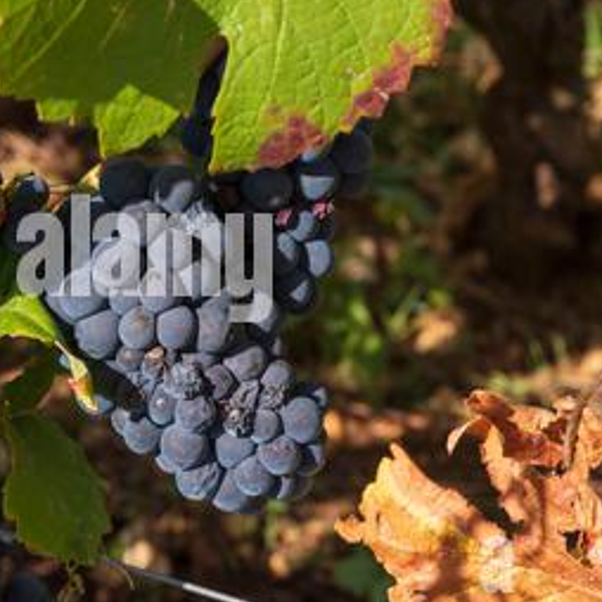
estimated 3D distance, the grape bunch at [186, 349] to the dried brown leaf at [477, 558] (m)	0.116
the dried brown leaf at [477, 558] z-depth (m)	0.657
distance from camera to the grape bunch at [186, 349] (m)	0.633
the surface at [107, 112] observed depth (m)	0.594
the surface at [259, 212] z-depth (m)	0.645
the surface at [129, 295] z distance from camera (m)	0.625
